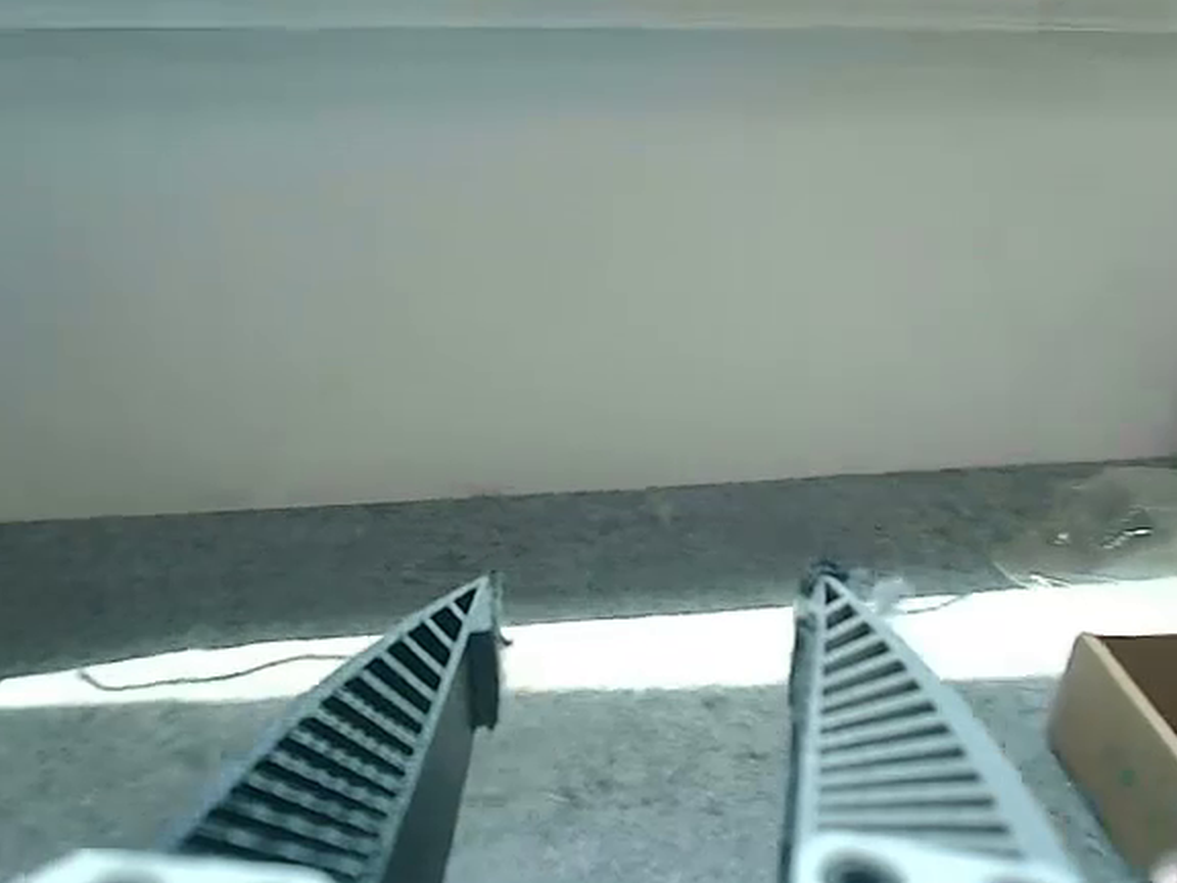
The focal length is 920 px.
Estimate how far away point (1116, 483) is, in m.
0.490
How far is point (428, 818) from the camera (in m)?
0.095
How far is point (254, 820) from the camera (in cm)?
8.5
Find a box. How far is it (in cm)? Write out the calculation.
Pixel: (1139, 736)
Opposite edges: (1124, 636), (1124, 857)
Apparent size = 857 − 636 = 221 px
True size ≈ 7.4 cm
Depth = focal length × true size / apparent size = 920 × 7.4 / 221 = 30.8 cm
